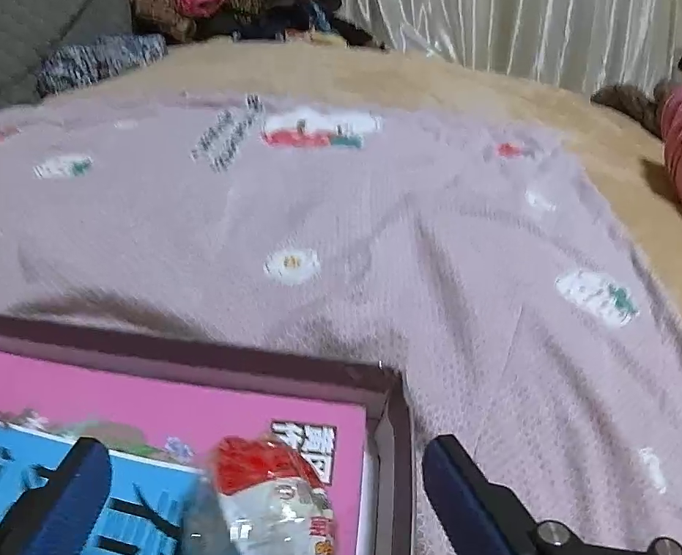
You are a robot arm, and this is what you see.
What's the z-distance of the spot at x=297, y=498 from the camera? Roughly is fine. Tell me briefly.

Approximately 134 millimeters.

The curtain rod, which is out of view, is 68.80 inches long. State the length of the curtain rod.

The curtain rod is 68.80 inches long.

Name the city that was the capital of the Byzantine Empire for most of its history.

Constantinople was the capital of the Byzantine Empire for most of its history.

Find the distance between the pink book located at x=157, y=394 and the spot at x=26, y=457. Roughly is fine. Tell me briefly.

Looks like 80 millimeters.

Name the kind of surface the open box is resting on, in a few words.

A patterned cloth or blanket

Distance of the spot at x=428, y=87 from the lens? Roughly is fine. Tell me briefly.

857 millimeters, roughly.

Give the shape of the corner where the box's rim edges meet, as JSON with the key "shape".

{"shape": "right-angled"}

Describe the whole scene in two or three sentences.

A dark-rimmed box sits on a pale pinkish-purple cloth with small printed patches, and inside it are a pink and blue printed item and a red and white plastic packet. Two dark gripper fingers reach in from the bottom of the view. Behind the cloth there is a tan surface, a pile of fabric and a shiny pale curtain.

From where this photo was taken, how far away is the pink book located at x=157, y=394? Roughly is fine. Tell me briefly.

Estimated at 214 millimeters.

